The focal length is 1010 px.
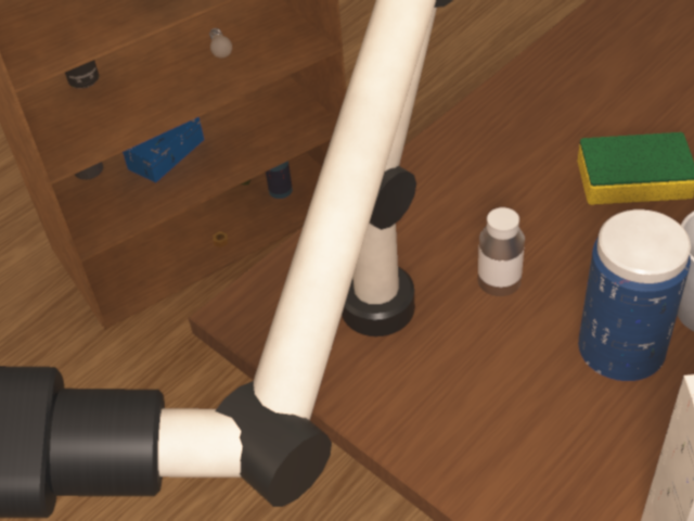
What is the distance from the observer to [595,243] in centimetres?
88.5

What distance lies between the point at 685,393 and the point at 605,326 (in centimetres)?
20.2

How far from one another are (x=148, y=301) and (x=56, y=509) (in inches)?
20.51

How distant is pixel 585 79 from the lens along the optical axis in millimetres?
1249

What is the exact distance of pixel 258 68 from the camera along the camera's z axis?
2091mm

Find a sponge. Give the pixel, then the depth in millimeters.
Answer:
[637,168], 1089 millimeters

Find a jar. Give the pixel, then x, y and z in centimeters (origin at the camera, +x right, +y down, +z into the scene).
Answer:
[633,294], at (23.9, 2.9, 85.3)

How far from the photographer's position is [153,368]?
7.026 feet

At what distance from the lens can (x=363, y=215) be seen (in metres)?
0.708

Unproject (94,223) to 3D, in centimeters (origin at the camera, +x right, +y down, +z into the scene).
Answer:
(-53.2, -7.9, 213.1)

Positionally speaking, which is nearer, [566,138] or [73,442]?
[73,442]

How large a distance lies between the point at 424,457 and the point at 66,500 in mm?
1232

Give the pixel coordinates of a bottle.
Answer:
(501, 253)

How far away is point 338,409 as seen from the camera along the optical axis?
0.948 metres

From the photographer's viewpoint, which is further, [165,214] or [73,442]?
[165,214]

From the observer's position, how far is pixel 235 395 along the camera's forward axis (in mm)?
663

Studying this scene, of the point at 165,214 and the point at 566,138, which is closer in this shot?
the point at 566,138

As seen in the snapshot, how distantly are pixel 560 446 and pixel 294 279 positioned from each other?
13.67 inches

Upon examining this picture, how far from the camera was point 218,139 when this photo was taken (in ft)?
7.498

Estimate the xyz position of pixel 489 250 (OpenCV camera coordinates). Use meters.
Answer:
(0.138, -0.010, 0.985)
